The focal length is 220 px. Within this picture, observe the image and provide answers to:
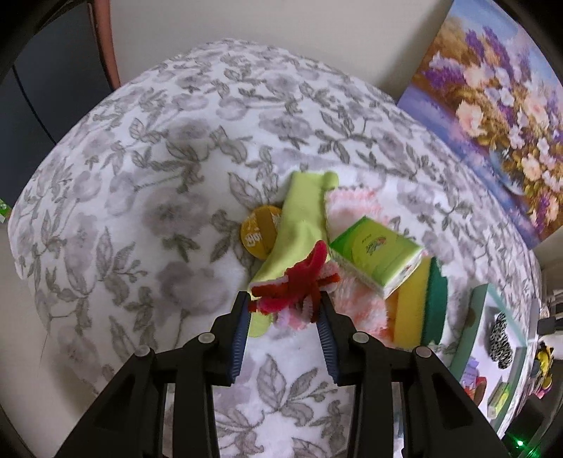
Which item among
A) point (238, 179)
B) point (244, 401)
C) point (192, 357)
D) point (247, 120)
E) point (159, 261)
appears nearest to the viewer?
point (192, 357)

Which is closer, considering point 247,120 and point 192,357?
point 192,357

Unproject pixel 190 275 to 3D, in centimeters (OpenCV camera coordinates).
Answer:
(-8.1, 3.0, 18.1)

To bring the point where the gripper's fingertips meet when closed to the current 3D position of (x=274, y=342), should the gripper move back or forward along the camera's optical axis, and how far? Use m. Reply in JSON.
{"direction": "forward", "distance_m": 0.042}

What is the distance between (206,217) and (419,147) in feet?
1.211

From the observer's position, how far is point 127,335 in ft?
0.493

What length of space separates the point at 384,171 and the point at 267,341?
0.254m

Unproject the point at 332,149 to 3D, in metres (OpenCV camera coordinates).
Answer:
(0.068, -0.120, 0.259)

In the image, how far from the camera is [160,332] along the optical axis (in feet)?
0.520

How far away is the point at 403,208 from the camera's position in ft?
0.804

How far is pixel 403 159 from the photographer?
0.923 ft

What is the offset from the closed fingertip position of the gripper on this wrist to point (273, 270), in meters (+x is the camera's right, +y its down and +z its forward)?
(-0.006, -0.012, 0.041)

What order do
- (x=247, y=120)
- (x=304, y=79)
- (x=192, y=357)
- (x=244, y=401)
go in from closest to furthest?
(x=192, y=357) < (x=244, y=401) < (x=247, y=120) < (x=304, y=79)

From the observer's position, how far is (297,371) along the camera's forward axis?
16.6 centimetres

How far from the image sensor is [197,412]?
0.042 meters

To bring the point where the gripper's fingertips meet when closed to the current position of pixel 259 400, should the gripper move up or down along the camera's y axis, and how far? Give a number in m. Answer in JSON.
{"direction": "down", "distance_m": 0.104}

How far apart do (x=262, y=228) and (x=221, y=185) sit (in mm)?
72

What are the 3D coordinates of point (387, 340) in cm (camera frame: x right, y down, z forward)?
(8.8, 8.0, 14.8)

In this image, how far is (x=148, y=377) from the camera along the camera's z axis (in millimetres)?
51

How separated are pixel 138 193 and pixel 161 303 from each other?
0.409 ft

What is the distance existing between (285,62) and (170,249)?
17.23 inches

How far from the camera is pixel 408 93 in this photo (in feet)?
1.017

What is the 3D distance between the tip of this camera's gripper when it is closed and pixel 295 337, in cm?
6.9

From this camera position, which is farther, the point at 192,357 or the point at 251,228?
the point at 251,228

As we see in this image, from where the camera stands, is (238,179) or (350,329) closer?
(350,329)

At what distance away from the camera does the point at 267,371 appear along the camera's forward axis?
16.3 centimetres

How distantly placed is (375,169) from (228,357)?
278mm
